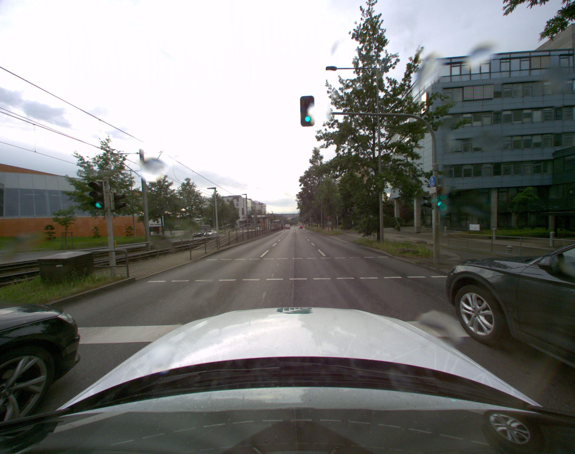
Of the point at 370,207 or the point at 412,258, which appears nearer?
the point at 412,258

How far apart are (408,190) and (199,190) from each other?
5089cm

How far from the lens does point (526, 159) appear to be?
92.9 ft

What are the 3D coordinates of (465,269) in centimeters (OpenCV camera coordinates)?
(234, 59, 290)

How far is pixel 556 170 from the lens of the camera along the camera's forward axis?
2877 cm

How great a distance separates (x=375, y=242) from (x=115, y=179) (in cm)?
3560

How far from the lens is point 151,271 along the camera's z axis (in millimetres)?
7683

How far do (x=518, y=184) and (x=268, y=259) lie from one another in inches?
1457

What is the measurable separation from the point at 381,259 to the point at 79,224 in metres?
51.1

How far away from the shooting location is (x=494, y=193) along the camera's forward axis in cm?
2924

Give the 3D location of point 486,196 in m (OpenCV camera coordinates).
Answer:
(29.76, -4.42, 32.83)

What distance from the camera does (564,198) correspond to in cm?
2727

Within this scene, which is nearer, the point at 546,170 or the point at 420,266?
the point at 420,266

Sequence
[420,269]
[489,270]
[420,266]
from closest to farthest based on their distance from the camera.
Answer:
[489,270]
[420,269]
[420,266]

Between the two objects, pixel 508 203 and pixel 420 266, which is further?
pixel 508 203

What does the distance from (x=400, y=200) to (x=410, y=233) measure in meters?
21.6

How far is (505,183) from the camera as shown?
28753 millimetres

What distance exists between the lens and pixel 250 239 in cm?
2526

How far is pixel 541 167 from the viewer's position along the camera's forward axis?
28476mm

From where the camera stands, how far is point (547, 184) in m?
28.9

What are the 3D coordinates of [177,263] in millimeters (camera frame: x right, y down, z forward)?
(-5010, 1650, 9452)

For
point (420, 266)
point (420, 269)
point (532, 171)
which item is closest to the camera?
point (420, 269)

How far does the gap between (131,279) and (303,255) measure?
729cm
